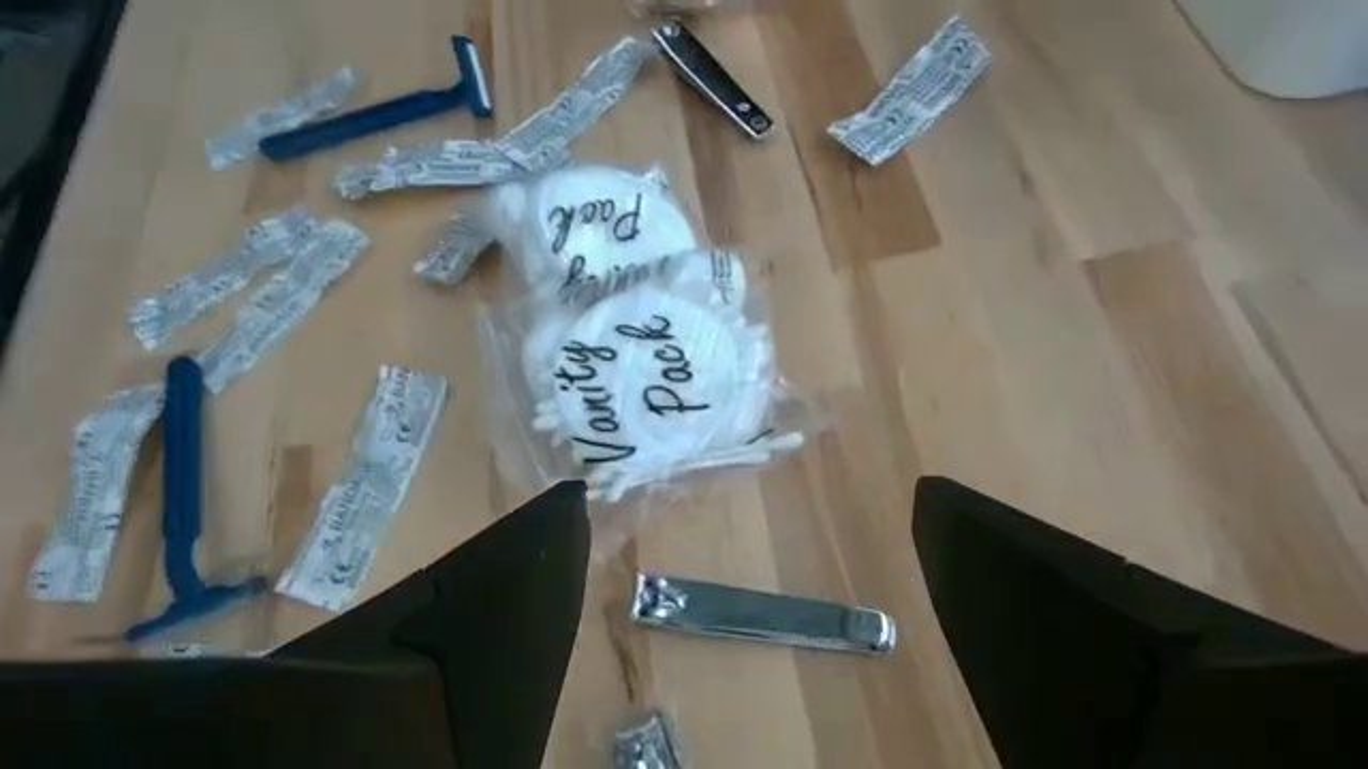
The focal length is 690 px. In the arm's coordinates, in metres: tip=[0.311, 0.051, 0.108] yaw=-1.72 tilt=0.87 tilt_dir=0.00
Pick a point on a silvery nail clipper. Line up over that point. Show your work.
Silvery nail clipper: pixel (764, 616)
Where the gripper would land: (801, 622)
Offset right in the image: about -0.010 m
Offset up in the image: about 0.002 m
Image right, in the arm's axes = (cos(yaw), sin(yaw)) = (cos(-1.72), sin(-1.72)) = (-0.149, -0.989)
Image up, in the arm's axes = (-sin(yaw), cos(yaw)) = (0.989, -0.149)
Move = offset right * image right + offset up * image up = -0.010 * (-0.149, -0.989) + 0.002 * (0.989, -0.149) = (0.003, 0.010) m
Goal = tip + move = (0.311, 0.051) + (0.003, 0.010) = (0.314, 0.061) m
Distance to move = sqrt(0.003^2 + 0.010^2) = 0.010 m
Lined up already (within 0.02 m)? 0.010 < 0.02, so yes
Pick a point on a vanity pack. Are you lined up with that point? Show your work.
Vanity pack: pixel (644, 385)
Where the gripper would land: (801, 622)
Offset right in the image: about -0.042 m
Offset up in the image: about 0.068 m
Image right, in the arm's axes = (cos(yaw), sin(yaw)) = (cos(-1.72), sin(-1.72)) = (-0.149, -0.989)
Image up, in the arm's axes = (-sin(yaw), cos(yaw)) = (0.989, -0.149)
Move = offset right * image right + offset up * image up = -0.042 * (-0.149, -0.989) + 0.068 * (0.989, -0.149) = (0.074, 0.031) m
Goal = tip + move = (0.311, 0.051) + (0.074, 0.031) = (0.385, 0.082) m
Distance to move = sqrt(0.074^2 + 0.031^2) = 0.080 m
Lined up (within 0.02 m)? 0.080 >= 0.02, so no
